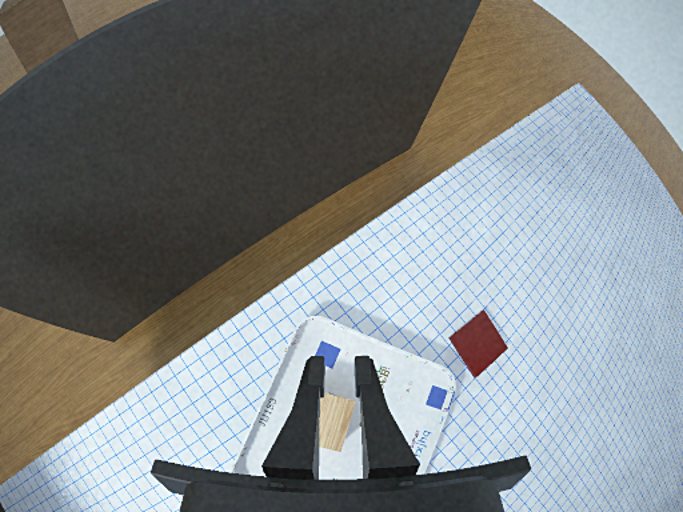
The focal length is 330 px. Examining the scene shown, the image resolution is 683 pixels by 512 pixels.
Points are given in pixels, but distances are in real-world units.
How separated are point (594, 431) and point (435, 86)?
1.058 m

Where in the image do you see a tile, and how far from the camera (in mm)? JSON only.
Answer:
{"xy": [478, 343], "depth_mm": 317}

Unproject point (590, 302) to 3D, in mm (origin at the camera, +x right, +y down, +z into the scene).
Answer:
(352, 65, 364)

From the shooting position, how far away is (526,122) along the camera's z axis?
1.558ft

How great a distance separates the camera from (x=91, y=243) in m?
0.521

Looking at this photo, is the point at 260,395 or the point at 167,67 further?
the point at 167,67

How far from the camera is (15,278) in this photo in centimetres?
40.0

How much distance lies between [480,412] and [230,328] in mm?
272

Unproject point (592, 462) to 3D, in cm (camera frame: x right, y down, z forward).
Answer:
(33.7, 27.6, 28.1)

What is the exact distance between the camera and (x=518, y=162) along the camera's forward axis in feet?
1.416

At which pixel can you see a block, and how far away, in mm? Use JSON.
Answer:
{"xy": [334, 420], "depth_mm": 252}

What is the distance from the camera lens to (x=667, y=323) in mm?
378

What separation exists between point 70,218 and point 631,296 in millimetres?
966

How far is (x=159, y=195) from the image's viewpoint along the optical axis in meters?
0.579

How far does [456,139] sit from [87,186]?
57.23 inches

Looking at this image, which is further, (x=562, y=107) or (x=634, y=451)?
(x=562, y=107)

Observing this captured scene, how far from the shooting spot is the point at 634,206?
46.1cm

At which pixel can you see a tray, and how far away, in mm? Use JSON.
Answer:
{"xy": [402, 380], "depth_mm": 297}

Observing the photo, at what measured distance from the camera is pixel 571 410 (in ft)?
1.003

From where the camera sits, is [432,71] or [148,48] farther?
[432,71]
